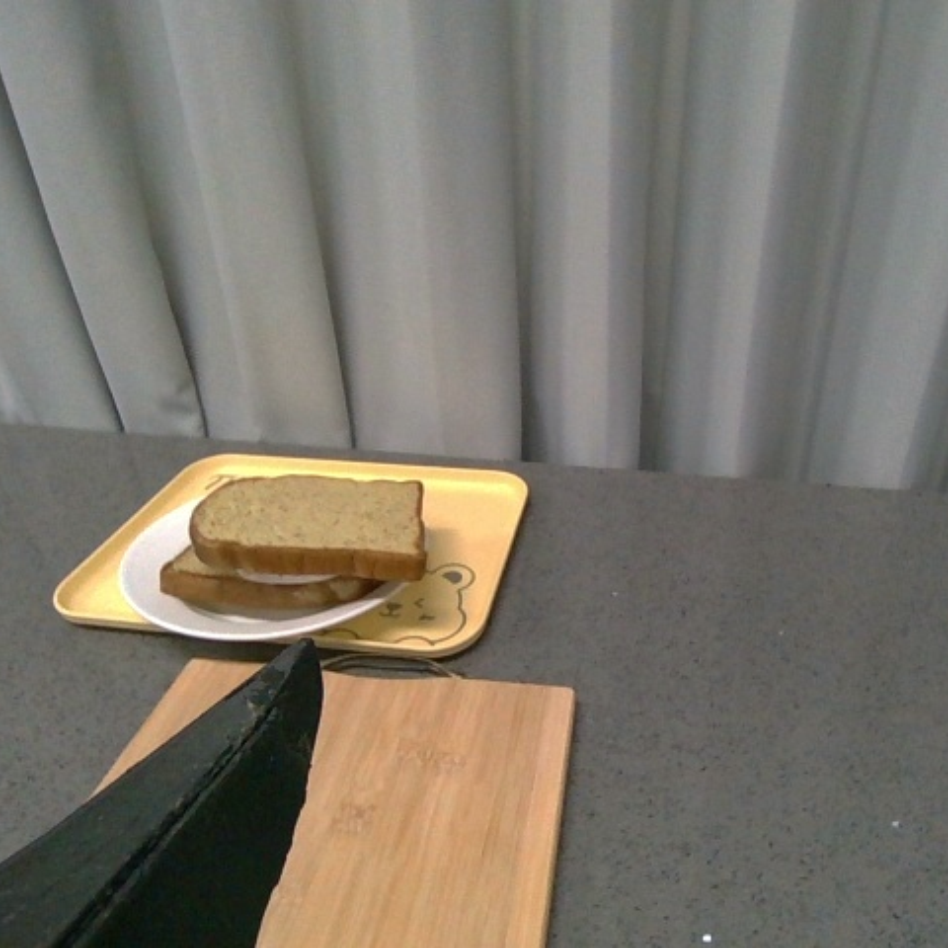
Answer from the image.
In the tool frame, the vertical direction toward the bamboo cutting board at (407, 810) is down.
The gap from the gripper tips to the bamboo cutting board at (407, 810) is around 325 mm.
